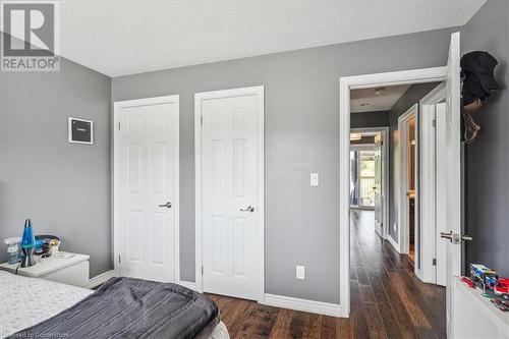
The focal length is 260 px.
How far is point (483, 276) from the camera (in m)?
1.349
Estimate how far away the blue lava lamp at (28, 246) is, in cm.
196.7
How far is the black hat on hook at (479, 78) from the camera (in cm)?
156.0
